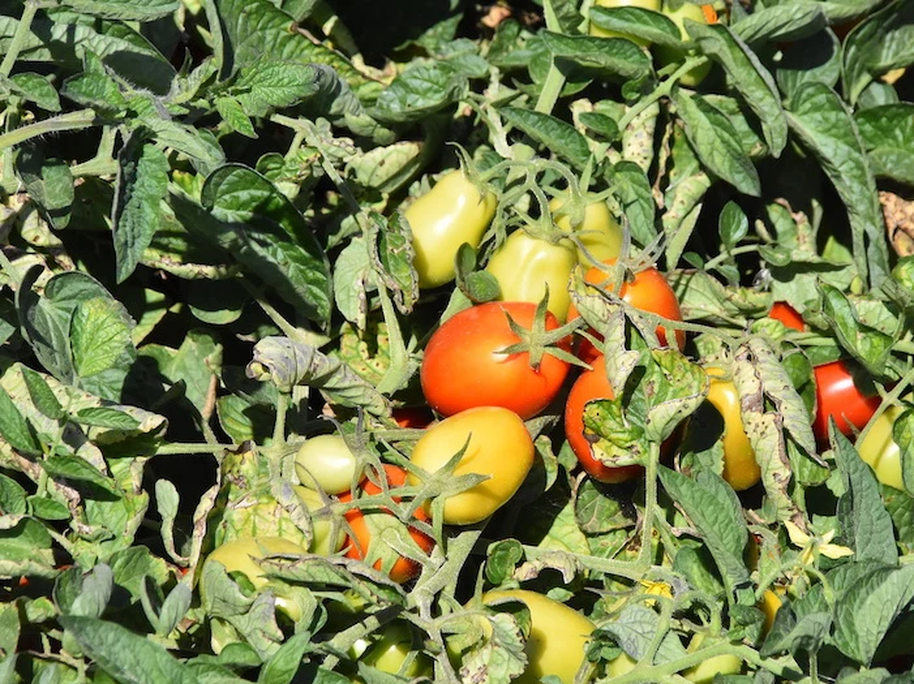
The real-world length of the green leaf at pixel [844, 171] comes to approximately 105 mm.
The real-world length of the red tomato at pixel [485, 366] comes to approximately 65 mm.
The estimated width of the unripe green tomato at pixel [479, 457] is 46 mm.
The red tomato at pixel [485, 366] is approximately 46 mm in width.
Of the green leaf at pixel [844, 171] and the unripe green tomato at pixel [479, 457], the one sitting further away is the green leaf.
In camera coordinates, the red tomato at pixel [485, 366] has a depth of 777 mm.
